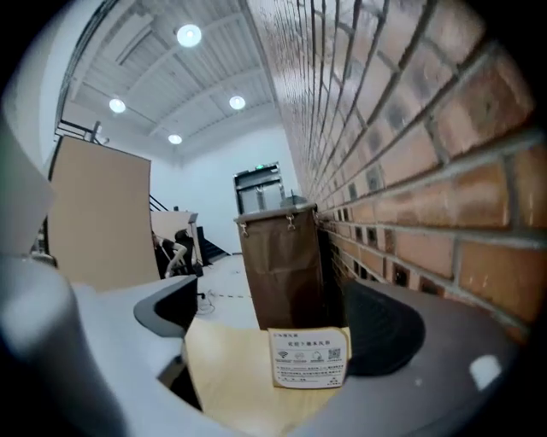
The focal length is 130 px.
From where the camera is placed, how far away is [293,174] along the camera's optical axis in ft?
13.682

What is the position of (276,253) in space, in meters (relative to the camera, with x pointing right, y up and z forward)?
(0.015, -0.171, 0.566)

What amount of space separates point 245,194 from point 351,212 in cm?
446.7

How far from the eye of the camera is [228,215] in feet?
15.125

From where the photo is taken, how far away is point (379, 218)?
21.9cm

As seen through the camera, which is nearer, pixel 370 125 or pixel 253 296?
pixel 370 125

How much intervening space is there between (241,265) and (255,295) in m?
3.038

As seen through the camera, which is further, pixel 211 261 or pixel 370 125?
pixel 211 261

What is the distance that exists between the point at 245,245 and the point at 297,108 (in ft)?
3.247

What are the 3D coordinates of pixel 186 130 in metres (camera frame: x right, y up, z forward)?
(-3.614, 3.605, 4.193)

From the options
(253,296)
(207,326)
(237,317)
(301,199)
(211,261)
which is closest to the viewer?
(207,326)

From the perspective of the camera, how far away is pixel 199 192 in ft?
15.615

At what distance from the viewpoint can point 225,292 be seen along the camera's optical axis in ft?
6.194

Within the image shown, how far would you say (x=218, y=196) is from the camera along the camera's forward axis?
15.246 feet

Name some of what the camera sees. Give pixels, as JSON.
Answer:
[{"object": "card stand", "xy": [310, 358]}]

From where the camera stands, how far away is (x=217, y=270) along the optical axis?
119.61 inches

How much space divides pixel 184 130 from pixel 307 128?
604.2 centimetres

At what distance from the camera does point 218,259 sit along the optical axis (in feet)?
13.795
